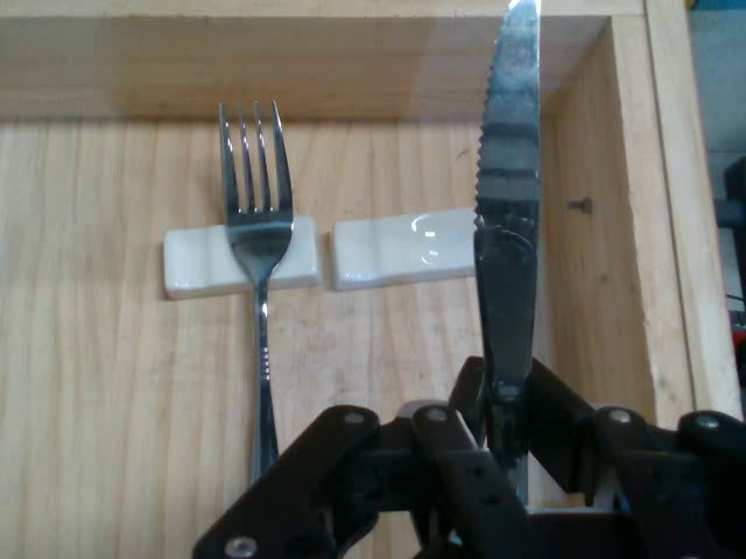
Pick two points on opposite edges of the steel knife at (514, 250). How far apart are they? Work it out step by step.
Actual size ≈ 1.5 cm
Opposite edges: (473, 249), (537, 251)
Size in the image = √((537 − 473)² + (251 − 249)²) = 64 px
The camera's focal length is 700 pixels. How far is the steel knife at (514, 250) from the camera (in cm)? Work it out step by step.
Distance from the camera = focal length × actual size ÷ size in the image = 700 × 1.5 ÷ 64 = 16.4 cm
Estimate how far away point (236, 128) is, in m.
0.373
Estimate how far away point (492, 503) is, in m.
0.104
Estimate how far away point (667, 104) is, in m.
0.292
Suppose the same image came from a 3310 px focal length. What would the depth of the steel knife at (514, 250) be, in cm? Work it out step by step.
Distance from the camera = focal length × actual size ÷ size in the image = 3310 × 1.5 ÷ 64 = 77.6 cm
